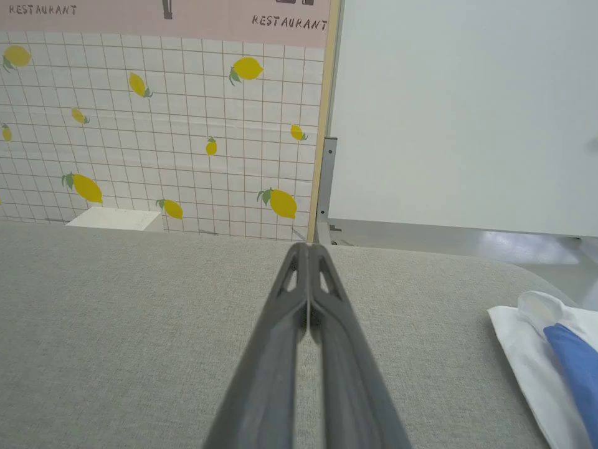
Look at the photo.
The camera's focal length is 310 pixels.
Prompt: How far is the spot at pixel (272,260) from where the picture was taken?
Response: I'd say 14.0 inches.

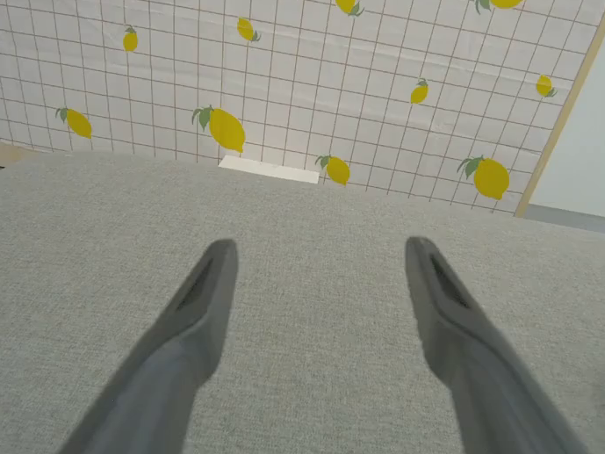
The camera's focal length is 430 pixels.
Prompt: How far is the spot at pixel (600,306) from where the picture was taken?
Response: I'd say 12.5 inches.

